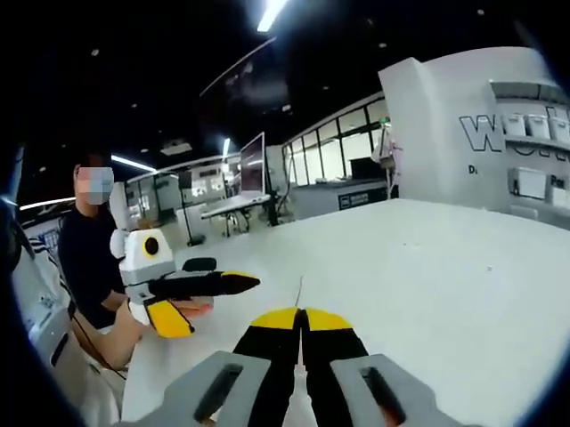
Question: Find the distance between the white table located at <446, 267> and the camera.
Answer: The distance between the lens and the white table located at <446, 267> is 27.8 centimeters.

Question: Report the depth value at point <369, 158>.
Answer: The range from the camera to point <369, 158> is 343.1 centimeters.

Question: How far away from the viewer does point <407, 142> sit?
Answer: In this image, the depth of point <407, 142> is roughly 224.7 centimeters.

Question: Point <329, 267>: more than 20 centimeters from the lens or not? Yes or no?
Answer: yes

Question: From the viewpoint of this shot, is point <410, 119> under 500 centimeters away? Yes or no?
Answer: yes

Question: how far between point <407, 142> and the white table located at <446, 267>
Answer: The real-world distance between point <407, 142> and the white table located at <446, 267> is approximately 269.9 centimeters.

